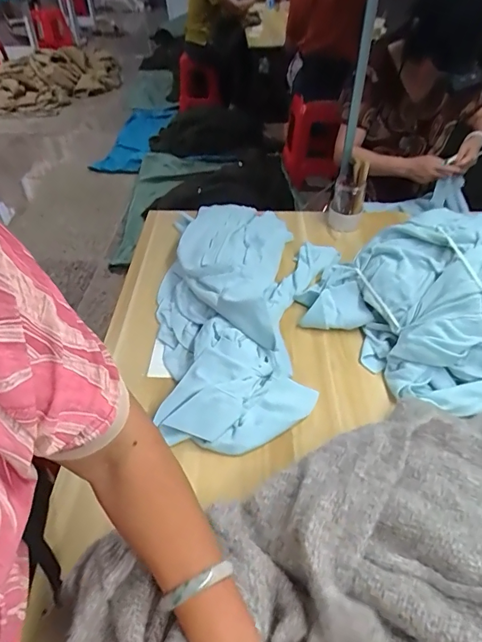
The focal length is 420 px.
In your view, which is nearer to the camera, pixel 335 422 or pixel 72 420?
pixel 72 420

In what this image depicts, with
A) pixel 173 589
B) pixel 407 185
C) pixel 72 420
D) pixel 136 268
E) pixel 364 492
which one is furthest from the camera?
pixel 407 185

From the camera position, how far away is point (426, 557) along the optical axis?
16.19 inches

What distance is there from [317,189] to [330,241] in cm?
159.1

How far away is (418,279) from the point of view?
29.17 inches

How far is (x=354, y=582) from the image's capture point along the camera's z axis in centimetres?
40.0

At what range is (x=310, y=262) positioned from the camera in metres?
0.944

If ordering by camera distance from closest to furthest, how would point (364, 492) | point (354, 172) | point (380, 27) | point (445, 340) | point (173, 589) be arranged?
point (173, 589) → point (364, 492) → point (445, 340) → point (354, 172) → point (380, 27)

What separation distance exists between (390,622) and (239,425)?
0.316m

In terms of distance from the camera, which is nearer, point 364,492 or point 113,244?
point 364,492

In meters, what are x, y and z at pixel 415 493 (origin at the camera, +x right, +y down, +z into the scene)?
(0.191, 0.190, 0.465)

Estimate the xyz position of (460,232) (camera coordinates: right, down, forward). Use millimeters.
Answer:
(385, -155, 745)

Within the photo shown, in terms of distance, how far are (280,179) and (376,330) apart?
2112 mm

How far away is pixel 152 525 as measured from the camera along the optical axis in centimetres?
36.3

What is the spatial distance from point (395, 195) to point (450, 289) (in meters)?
0.745

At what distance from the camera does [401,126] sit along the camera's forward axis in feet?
4.212

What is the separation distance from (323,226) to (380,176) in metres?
0.390

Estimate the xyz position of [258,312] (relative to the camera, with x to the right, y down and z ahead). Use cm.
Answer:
(3.0, -1.4, 72.0)

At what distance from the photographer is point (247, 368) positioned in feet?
2.227

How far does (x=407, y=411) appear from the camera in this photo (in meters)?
0.613

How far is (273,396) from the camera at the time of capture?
2.255ft

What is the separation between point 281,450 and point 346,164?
2.266 feet

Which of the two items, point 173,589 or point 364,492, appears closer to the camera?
point 173,589
